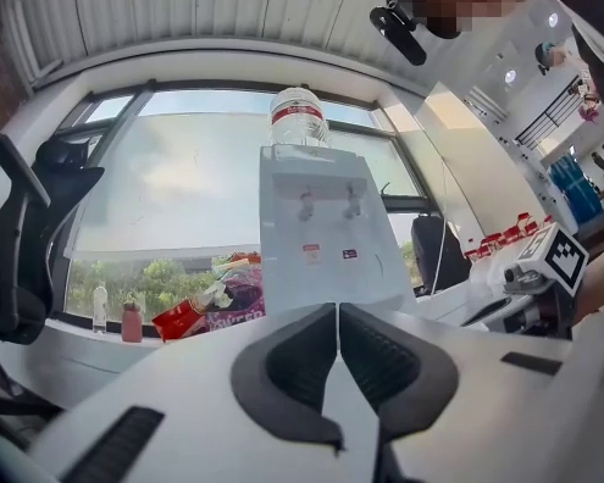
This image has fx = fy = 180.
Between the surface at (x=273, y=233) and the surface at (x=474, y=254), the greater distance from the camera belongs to the surface at (x=474, y=254).
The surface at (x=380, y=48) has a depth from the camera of 131 centimeters.
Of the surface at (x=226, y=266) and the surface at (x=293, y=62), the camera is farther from the surface at (x=293, y=62).
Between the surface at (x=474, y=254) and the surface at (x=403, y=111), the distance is 156 centimeters.
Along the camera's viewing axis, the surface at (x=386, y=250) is 38 centimeters out.
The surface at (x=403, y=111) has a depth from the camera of 137 centimeters.
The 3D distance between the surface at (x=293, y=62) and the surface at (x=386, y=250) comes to 205 centimeters.
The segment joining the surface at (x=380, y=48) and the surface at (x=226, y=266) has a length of 264 centimeters.
